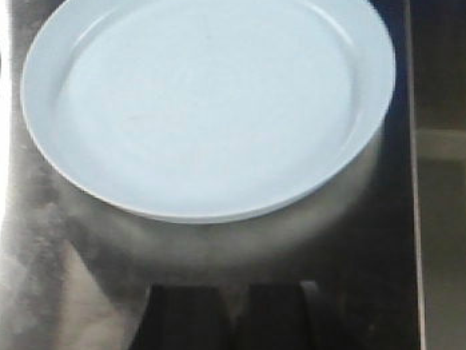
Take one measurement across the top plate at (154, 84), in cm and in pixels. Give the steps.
Physical span ≈ 18.0 cm
Endpoints: (22, 84), (393, 84)
Span in pixels = 393 − 22 = 371 px
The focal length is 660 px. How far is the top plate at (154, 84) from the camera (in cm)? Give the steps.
Depth = focal length × physical span / span in pixels = 660 × 18.0 / 371 = 32.0 cm
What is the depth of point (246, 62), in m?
0.353
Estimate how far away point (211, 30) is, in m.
0.368
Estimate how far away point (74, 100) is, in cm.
34.2
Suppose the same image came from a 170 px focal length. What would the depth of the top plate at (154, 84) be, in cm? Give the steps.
Depth = focal length × physical span / span in pixels = 170 × 18.0 / 371 = 8.2 cm
